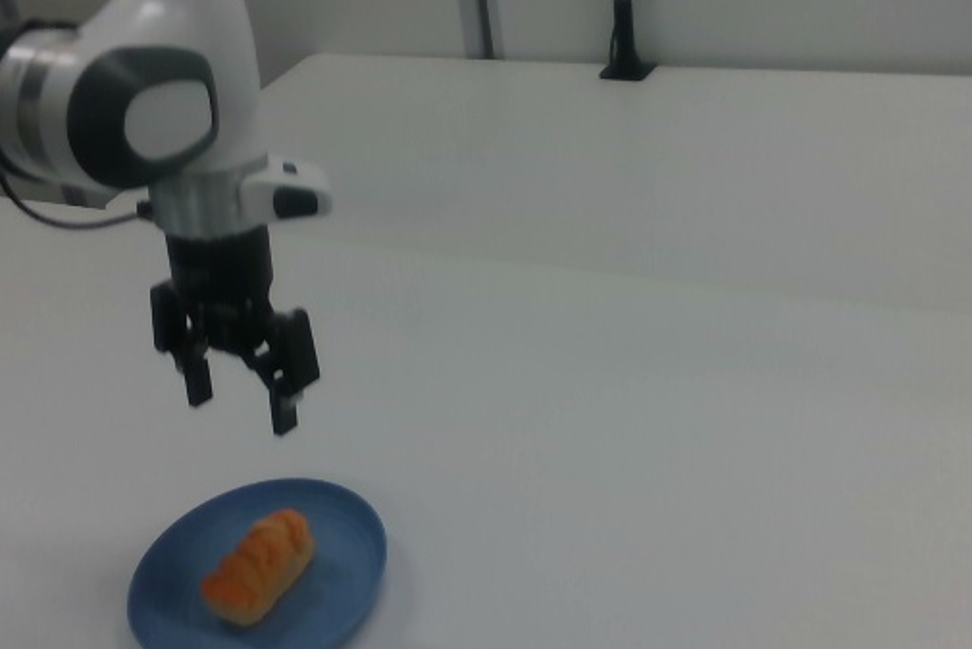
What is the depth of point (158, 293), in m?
0.918
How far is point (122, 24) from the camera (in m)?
0.740
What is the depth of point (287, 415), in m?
0.896
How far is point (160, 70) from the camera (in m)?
0.732
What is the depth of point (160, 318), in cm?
93.0
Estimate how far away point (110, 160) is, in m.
0.720
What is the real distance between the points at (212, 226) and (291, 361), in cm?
11.5
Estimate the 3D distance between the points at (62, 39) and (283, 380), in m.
0.286
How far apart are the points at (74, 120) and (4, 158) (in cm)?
8.4
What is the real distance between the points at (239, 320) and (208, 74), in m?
0.192
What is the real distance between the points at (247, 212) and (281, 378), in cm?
13.3
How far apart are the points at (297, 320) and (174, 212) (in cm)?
11.9
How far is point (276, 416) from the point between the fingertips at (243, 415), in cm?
5.2
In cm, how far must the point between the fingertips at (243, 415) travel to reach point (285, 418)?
5.6
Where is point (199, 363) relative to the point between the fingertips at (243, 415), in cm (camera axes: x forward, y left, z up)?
0.9, 3.7, 4.1
